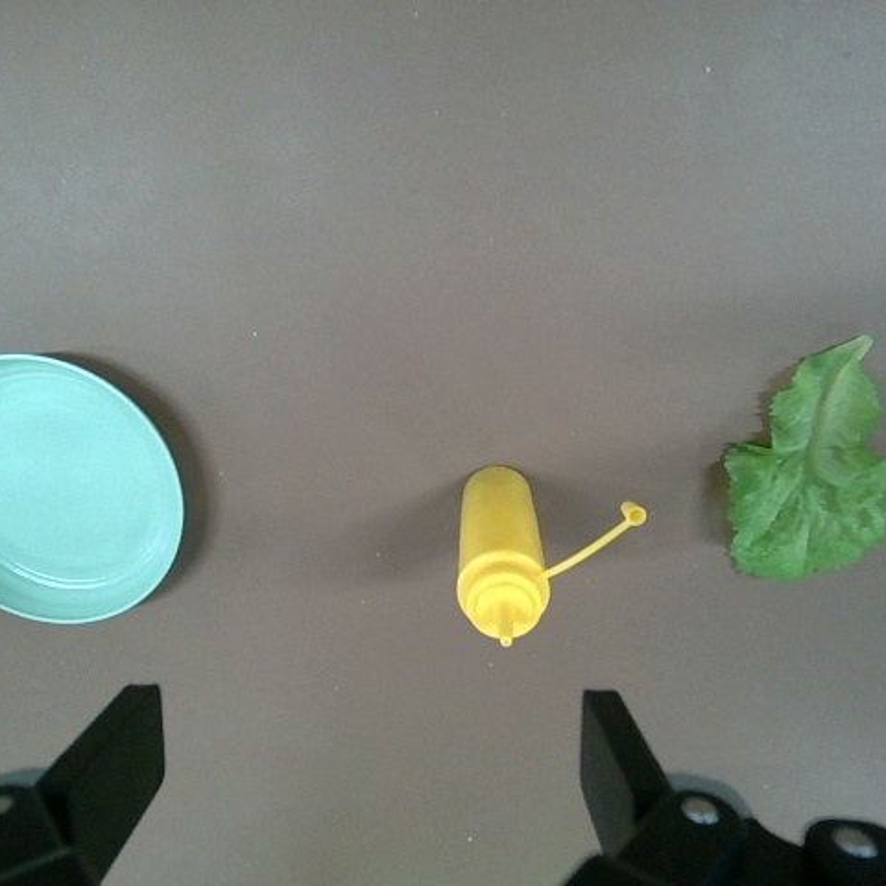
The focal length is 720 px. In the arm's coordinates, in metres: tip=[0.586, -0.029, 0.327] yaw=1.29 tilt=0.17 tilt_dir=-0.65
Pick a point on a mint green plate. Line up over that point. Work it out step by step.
Mint green plate: pixel (39, 486)
Going straight down, the gripper lands at: (433, 402)
Gap right in the image ≈ -0.282 m
Gap up in the image ≈ -0.059 m
Image right, in the arm's axes = (cos(yaw), sin(yaw)) = (cos(1.29), sin(1.29)) = (0.277, 0.961)
Image up, in the arm's axes = (-sin(yaw), cos(yaw)) = (-0.961, 0.277)
Move = gap right · image right + gap up · image up = -0.282 · (0.277, 0.961) + (-0.059) · (-0.961, 0.277) = (-0.021, -0.287) m
New position = tip + move = (0.586, -0.029) + (-0.021, -0.287) = (0.565, -0.316) m
Length of the move = √((-0.021)² + (-0.287)²) = 0.288 m
Lined up before moving (within 0.02 m)? 0.288 ≥ 0.02, so no
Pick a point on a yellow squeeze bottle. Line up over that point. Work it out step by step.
Yellow squeeze bottle: pixel (497, 552)
Going straight down, the gripper lands at: (433, 402)
Gap right in the image ≈ 0.037 m
Gap up in the image ≈ -0.050 m
Image right, in the arm's axes = (cos(yaw), sin(yaw)) = (cos(1.29), sin(1.29)) = (0.277, 0.961)
Image up, in the arm's axes = (-sin(yaw), cos(yaw)) = (-0.961, 0.277)
Move = gap right · image right + gap up · image up = 0.037 · (0.277, 0.961) + (-0.050) · (-0.961, 0.277) = (0.058, 0.022) m
New position = tip + move = (0.586, -0.029) + (0.058, 0.022) = (0.644, -0.007) m
Length of the move = √(0.058² + 0.022²) = 0.062 m
Lined up before moving (within 0.02 m)? 0.062 ≥ 0.02, so no
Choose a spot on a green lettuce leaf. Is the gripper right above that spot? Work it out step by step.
Green lettuce leaf: pixel (813, 471)
Going straight down, the gripper lands at: (433, 402)
Gap right in the image ≈ 0.250 m
Gap up in the image ≈ -0.045 m
Image right, in the arm's axes = (cos(yaw), sin(yaw)) = (cos(1.29), sin(1.29)) = (0.277, 0.961)
Image up, in the arm's axes = (-sin(yaw), cos(yaw)) = (-0.961, 0.277)
Move = gap right · image right + gap up · image up = 0.250 · (0.277, 0.961) + (-0.045) · (-0.961, 0.277) = (0.112, 0.228) m
New position = tip + move = (0.586, -0.029) + (0.112, 0.228) = (0.698, 0.199) m
Length of the move = √(0.112² + 0.228²) = 0.254 m
Lined up (within 0.02 m)? 0.254 ≥ 0.02, so no
